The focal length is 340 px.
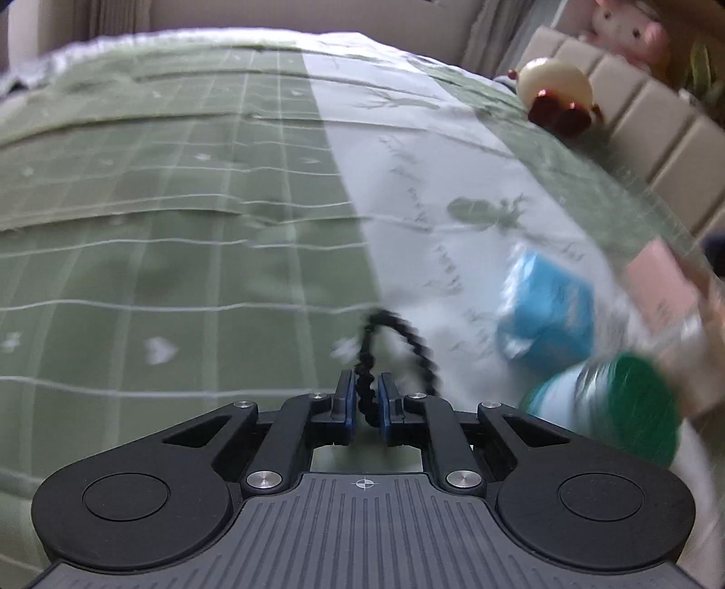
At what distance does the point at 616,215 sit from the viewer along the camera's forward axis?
455 mm

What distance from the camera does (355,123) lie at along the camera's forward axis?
367 millimetres

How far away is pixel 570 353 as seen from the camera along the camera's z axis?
0.582 feet

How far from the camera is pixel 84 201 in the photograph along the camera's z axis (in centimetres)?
18.5

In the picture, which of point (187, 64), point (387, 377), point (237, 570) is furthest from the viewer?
point (187, 64)

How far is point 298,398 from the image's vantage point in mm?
96

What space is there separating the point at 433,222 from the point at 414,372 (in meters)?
0.143

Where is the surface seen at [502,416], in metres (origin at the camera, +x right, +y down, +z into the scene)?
(0.039, 0.033, 0.086)

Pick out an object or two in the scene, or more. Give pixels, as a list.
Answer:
- black hair tie (398, 334)

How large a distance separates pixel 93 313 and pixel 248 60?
1.791ft

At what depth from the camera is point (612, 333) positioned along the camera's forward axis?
0.607 ft

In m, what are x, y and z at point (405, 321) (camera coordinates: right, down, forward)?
(0.024, 0.012, 0.199)

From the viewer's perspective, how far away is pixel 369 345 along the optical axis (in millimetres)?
179

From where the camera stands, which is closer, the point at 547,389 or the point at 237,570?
the point at 237,570

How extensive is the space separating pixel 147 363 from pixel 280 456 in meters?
0.113

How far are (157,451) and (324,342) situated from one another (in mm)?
117

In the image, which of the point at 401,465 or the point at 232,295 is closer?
the point at 401,465

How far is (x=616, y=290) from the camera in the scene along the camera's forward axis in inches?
11.75
